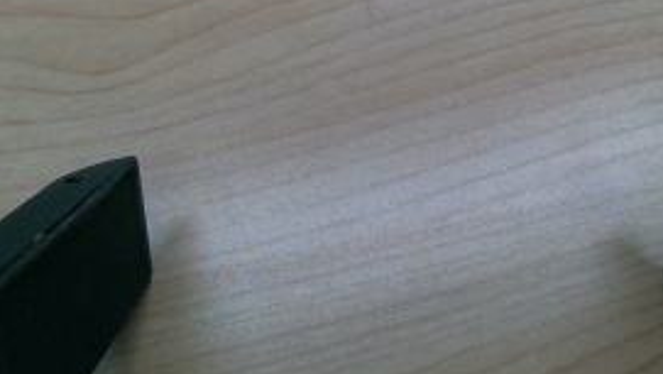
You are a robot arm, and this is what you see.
Query: what is distance of point <59, 260> to the camera
Result: 66 mm.
Query: Guess how far point <35, 321> is from the lens.
Result: Looks like 63 mm.
Query: Where along the depth axis is point <245, 74>, counting from the camera?
Result: I'd estimate 115 mm.
Query: Range to point <439, 37>?
Result: 116 mm, roughly.
Query: distance camera point <355, 338>
Result: Approximately 94 mm.
Query: In this picture, how far from the camera is point <355, 289>?
Result: 97 mm.
